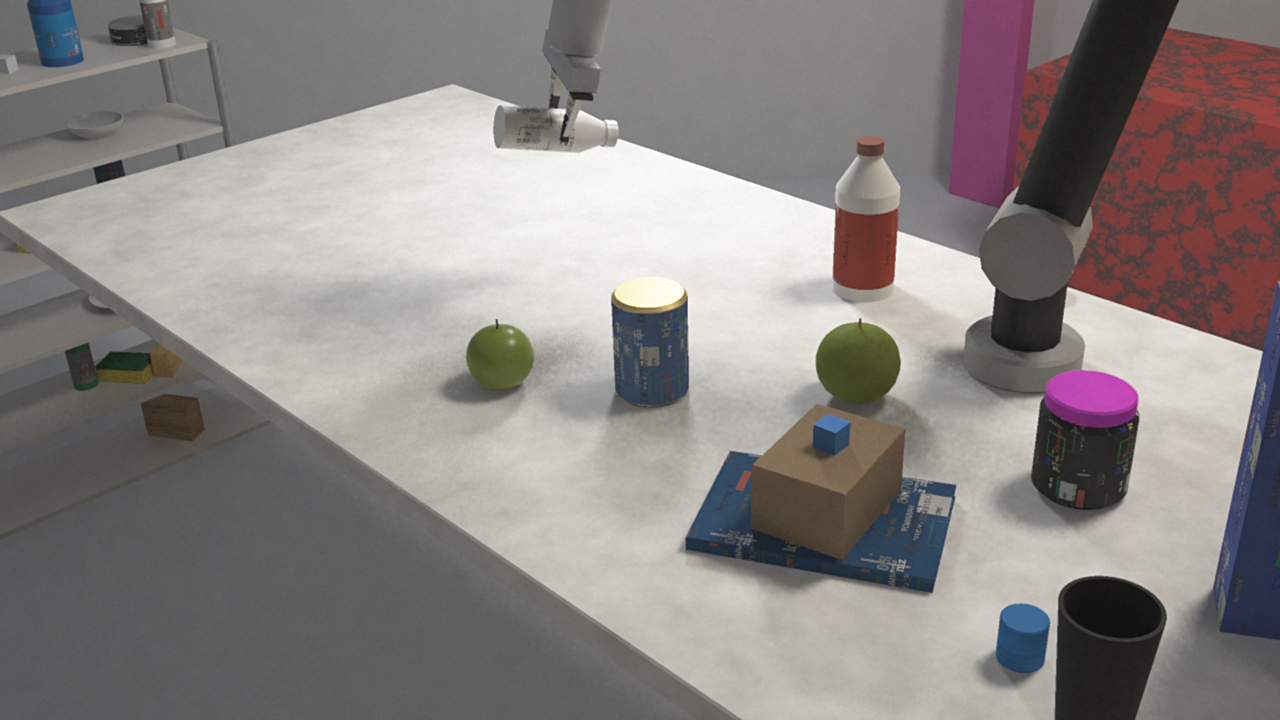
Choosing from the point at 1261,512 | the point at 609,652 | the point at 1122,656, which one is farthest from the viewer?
the point at 609,652

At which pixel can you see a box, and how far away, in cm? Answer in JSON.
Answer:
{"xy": [827, 484], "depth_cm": 107.4}

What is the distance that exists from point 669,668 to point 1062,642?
0.284m

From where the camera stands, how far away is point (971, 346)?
4.462ft

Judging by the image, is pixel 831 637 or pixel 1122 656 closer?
pixel 1122 656

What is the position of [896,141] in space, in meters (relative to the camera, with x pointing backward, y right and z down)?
(-3.875, 0.728, -0.620)

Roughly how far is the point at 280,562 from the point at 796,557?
1.506m

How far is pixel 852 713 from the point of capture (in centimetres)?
95.7

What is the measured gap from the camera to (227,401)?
2.873m

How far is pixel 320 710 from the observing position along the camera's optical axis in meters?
2.056

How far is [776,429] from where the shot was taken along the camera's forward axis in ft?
4.245

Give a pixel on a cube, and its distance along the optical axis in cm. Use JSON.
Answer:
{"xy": [831, 434], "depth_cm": 110.3}

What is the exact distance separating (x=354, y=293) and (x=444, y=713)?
2.489ft

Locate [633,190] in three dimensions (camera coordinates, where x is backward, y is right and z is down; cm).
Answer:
(-184.8, -0.9, -22.9)

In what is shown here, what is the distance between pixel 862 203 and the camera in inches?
57.93

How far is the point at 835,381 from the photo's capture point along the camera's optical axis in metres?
1.300

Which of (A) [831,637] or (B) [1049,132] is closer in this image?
(A) [831,637]

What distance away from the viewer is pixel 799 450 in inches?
44.05

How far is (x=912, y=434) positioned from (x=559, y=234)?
0.614 m
